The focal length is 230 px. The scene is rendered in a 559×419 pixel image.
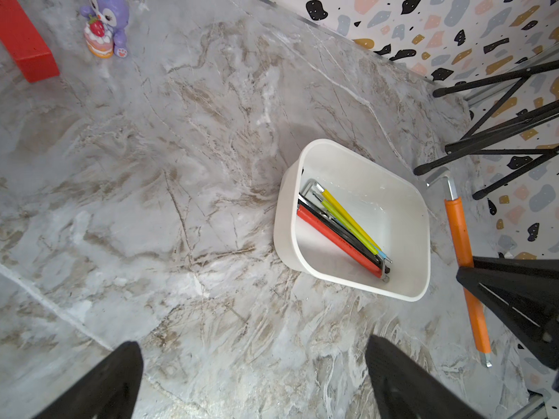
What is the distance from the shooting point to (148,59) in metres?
0.27

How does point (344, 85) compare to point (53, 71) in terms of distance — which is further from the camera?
point (344, 85)

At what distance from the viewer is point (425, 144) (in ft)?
1.81

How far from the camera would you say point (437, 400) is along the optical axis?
0.211ft

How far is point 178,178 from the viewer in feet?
0.86

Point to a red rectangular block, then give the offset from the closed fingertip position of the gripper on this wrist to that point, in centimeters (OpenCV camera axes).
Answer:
[21, 40], offset (-21.5, -19.3, 9.4)

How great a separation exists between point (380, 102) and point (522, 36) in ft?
1.18

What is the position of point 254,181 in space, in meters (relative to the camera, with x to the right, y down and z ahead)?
(-0.034, -0.034, 0.313)

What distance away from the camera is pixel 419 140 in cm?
54.1

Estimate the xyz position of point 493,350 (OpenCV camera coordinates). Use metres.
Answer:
(0.451, 0.280, 0.541)

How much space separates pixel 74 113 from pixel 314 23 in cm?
43.0

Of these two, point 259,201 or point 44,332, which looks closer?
point 44,332

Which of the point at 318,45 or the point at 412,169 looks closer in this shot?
the point at 318,45

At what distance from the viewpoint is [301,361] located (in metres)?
0.30

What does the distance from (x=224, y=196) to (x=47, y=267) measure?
0.18 meters

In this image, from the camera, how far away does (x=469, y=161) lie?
25.42 inches

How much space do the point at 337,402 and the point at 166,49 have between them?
18.84 inches

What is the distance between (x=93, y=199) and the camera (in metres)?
0.21
